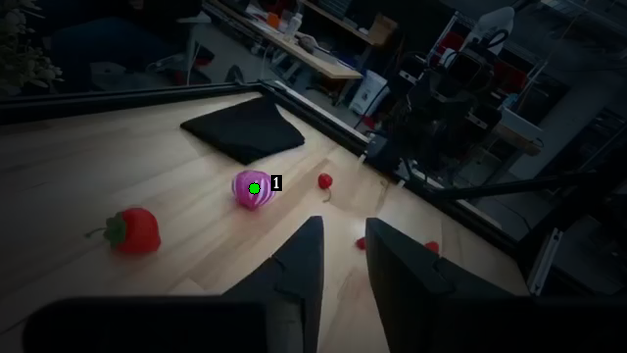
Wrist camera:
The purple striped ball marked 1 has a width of 2.1 inches.
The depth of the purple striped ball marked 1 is 14.9 inches.
